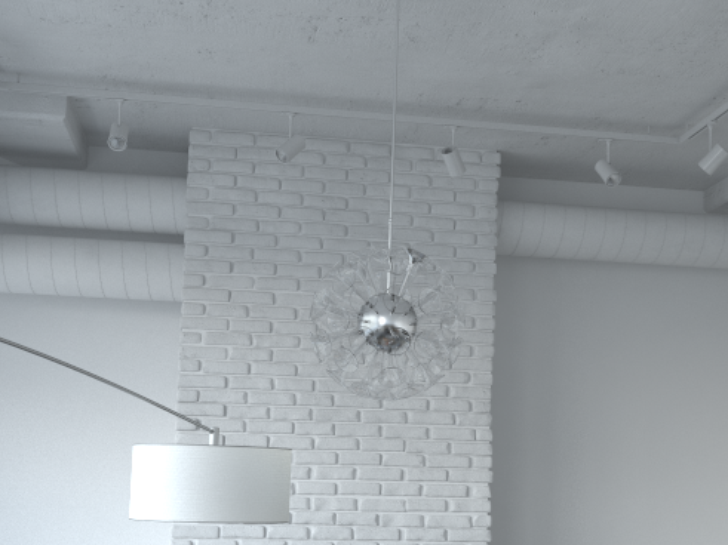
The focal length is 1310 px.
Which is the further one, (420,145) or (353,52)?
(420,145)

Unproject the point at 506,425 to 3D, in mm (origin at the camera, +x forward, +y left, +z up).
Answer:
(7606, -829, -895)

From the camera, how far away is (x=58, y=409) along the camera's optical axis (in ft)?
24.1

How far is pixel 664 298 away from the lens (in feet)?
25.7

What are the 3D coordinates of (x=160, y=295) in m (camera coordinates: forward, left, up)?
(7.11, 1.07, -0.13)

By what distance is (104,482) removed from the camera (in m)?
7.32

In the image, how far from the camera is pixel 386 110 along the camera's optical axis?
6.60 m

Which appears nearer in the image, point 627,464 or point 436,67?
point 436,67

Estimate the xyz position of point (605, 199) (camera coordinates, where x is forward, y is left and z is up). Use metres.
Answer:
(7.89, -1.46, 0.45)

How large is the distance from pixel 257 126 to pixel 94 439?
1942 millimetres

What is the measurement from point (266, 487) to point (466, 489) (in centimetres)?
355

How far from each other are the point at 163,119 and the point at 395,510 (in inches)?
92.7

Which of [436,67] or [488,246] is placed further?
[488,246]

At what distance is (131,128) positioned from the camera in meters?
7.18

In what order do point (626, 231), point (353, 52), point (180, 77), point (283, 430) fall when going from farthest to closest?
point (626, 231) > point (283, 430) > point (180, 77) > point (353, 52)

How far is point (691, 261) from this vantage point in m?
7.48

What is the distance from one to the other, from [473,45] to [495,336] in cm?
251

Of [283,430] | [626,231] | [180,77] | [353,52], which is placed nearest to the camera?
[353,52]

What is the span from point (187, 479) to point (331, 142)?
390 cm

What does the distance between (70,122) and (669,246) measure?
3300 mm

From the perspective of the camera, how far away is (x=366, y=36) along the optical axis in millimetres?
5544

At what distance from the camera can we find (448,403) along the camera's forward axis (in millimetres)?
6990

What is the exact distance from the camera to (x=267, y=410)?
689cm
